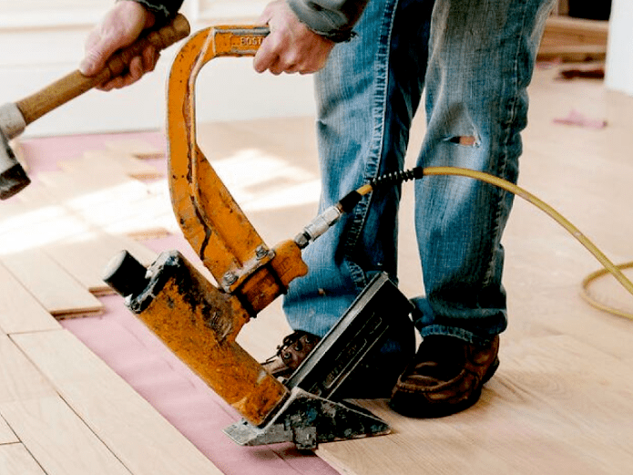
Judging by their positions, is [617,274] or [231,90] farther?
[231,90]

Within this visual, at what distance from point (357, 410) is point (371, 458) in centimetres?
8

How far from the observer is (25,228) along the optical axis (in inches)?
96.0

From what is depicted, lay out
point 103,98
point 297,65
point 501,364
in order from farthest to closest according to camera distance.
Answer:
1. point 103,98
2. point 501,364
3. point 297,65

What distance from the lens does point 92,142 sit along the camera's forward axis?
3352 millimetres

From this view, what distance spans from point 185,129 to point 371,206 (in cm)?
33

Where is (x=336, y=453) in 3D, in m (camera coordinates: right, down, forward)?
(0.03, 0.28, 1.43)

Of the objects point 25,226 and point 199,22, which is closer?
point 25,226

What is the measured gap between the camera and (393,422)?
1542mm

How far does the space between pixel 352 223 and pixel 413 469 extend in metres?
0.35

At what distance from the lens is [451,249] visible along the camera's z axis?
153 cm

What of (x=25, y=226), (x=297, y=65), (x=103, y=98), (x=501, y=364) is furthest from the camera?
(x=103, y=98)

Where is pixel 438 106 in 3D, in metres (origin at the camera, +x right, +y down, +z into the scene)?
(0.16, -0.17, 1.50)

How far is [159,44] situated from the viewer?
144 cm

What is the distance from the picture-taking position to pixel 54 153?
319 cm

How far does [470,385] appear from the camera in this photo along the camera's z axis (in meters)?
1.57

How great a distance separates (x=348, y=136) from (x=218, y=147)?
173cm

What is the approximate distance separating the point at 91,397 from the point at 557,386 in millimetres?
685

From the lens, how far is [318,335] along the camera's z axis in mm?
1602

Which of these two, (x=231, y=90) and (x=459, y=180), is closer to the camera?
(x=459, y=180)

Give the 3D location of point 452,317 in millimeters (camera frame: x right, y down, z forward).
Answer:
(188, 111, 1567)

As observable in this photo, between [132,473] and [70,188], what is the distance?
5.01 ft

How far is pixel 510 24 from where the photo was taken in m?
1.44
